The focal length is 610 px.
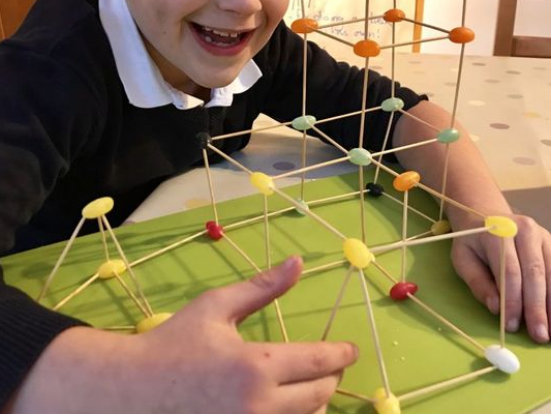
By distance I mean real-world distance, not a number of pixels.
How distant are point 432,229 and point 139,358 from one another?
0.33 meters

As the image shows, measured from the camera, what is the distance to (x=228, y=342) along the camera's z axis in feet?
1.15

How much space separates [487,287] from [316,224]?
0.59 feet

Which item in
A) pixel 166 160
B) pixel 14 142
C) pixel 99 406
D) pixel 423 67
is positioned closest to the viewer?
pixel 99 406

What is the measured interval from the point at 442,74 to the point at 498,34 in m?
0.50

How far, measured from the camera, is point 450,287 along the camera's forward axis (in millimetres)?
496

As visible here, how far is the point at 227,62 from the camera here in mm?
664

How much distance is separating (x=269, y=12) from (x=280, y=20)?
0.22 feet

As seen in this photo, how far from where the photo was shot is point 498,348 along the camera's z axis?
41 cm

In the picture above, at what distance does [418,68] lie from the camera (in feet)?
3.61

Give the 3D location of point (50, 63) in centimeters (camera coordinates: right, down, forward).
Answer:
(-21, -14, 58)

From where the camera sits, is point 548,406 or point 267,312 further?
point 267,312

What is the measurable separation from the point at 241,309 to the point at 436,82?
76cm

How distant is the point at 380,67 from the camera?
43.6 inches

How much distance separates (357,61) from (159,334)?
104cm

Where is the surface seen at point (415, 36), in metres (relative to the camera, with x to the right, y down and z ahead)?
(0.59, -0.72, 2.54)

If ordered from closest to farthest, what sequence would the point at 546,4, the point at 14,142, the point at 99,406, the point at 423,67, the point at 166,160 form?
the point at 99,406 → the point at 14,142 → the point at 166,160 → the point at 423,67 → the point at 546,4

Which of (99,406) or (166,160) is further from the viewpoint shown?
(166,160)

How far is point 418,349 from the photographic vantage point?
1.38 ft

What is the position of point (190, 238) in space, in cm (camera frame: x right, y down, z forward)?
(-8, 3, 56)

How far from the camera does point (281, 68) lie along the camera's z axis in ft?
2.86

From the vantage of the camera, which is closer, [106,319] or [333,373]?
[333,373]

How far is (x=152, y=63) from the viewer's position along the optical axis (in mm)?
683
